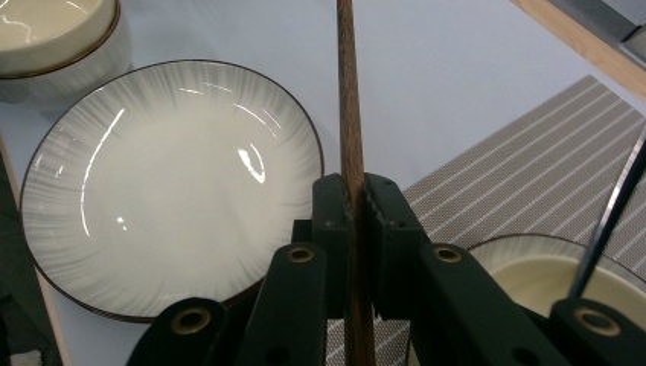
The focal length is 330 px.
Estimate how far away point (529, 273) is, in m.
0.17
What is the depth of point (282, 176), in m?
0.23
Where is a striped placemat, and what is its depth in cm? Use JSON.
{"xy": [527, 185], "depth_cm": 26.7}
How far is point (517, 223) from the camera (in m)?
0.25
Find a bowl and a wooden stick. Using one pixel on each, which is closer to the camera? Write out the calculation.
Bowl: at (175, 166), depth ≈ 23.8 cm
Wooden stick: at (360, 331), depth ≈ 8.1 cm
Comparison: 8.1 < 23.8
Closer to the camera: wooden stick
